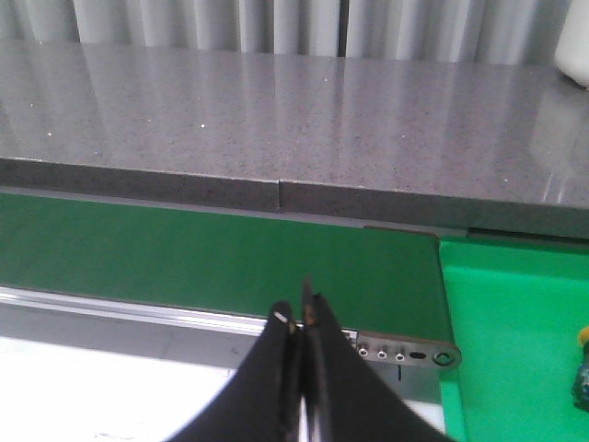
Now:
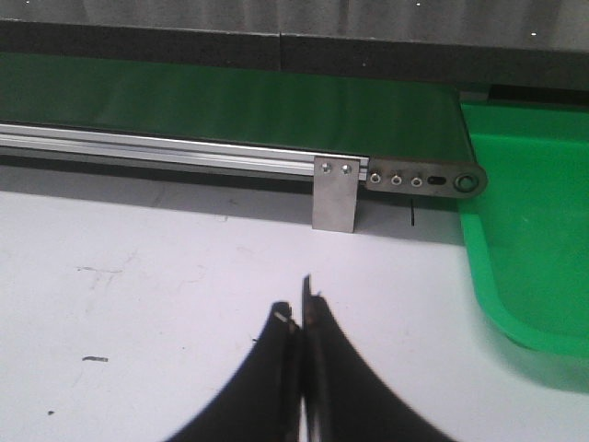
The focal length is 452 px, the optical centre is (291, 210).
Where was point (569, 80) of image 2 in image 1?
[539, 227]
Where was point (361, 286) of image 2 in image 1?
out of view
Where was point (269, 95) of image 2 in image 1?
[268, 250]
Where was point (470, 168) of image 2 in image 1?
[447, 347]
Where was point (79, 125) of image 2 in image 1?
[100, 294]
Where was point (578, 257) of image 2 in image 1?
[547, 418]
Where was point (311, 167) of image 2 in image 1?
hidden
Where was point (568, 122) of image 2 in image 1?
[541, 260]
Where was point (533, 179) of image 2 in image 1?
[509, 322]
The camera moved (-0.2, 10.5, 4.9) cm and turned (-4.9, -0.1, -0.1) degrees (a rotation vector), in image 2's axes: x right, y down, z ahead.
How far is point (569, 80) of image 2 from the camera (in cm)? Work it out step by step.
Same point in image 1: (539, 227)
Lens distortion: small
With the camera's turn undone = (539, 227) rotated by (4.9, 0.1, 0.1) degrees = (540, 189)
Parallax in y = 189 - 80 = 109 px
Pixels from centre = 189 - 210 = -21 px
Depth = (focal length * move down - pixels from centre * move ahead) / parallax = (452 * 10.5 - (-21) * 4.9) / 109 = (4746 - (-102.9)) / 109 = 4848.9 / 109 = 44.5 cm
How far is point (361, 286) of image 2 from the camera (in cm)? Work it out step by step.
Same point in image 1: out of view, so can't triangulate
Depth: about 31.9 cm
